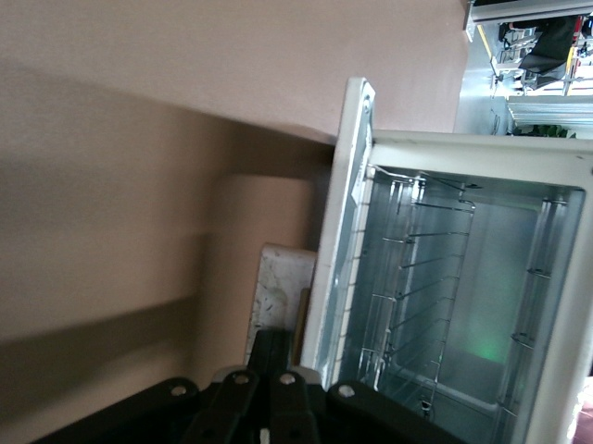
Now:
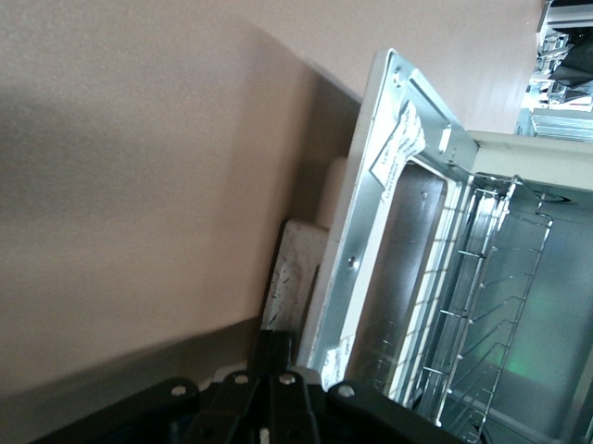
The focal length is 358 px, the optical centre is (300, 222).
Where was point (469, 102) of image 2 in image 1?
[384, 102]
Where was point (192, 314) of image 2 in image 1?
[82, 307]
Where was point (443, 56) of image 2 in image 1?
[339, 65]
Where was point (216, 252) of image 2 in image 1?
[99, 253]
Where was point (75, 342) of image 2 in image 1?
out of view
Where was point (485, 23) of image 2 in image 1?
[389, 30]
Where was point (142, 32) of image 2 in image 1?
out of view
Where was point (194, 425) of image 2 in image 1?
on the gripper
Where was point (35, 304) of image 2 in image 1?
out of view
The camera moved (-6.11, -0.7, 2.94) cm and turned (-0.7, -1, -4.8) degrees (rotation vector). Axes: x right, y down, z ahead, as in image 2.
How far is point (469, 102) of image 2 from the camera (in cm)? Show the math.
Match in image 1: (384, 102)
Lens distortion: small
Corrected for the turn = (384, 102) rotated by (0.7, 1, 4.8) degrees = (401, 104)
Shift in x = 401 − 469 = -68 px
Pixels from centre = 401 − 300 = 101 px
Depth = (focal length × move right − pixels from centre × move ahead) / shift = (358 × (-6.11) − 101 × 2.94) / (-68) = (-2187.38 − 296.94) / (-68) = -2484.32 / (-68) = 36.5 cm
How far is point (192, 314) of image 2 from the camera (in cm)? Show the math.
Match in image 1: (82, 307)
Lens distortion: small
Corrected for the turn = (82, 307) rotated by (0.7, 1, 4.8) degrees = (85, 284)
Shift in x = 85 − 192 = -107 px
Pixels from centre = 85 − 300 = -215 px
Depth = (focal length × move right − pixels from centre × move ahead) / shift = (358 × (-6.11) − (-215) × 2.94) / (-107) = (-2187.38 − (-632.1)) / (-107) = -1555.28 / (-107) = 14.5 cm
